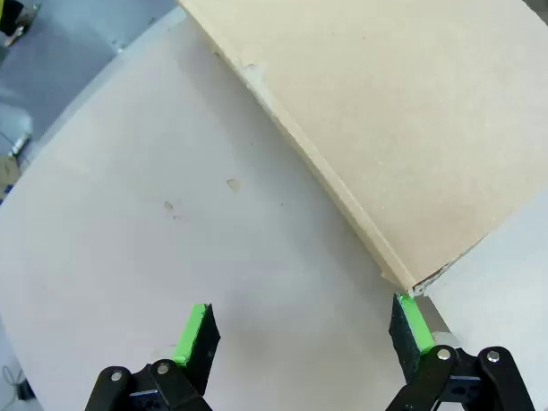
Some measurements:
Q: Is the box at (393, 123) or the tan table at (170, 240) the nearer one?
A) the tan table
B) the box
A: B)
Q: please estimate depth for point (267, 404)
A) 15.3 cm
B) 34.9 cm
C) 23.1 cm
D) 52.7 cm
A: C)
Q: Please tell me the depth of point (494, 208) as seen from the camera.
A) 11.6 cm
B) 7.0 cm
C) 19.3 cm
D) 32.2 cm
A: A)
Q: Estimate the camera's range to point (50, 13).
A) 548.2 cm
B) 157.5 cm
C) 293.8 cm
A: B)
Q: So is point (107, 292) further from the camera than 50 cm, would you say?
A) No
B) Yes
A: A)
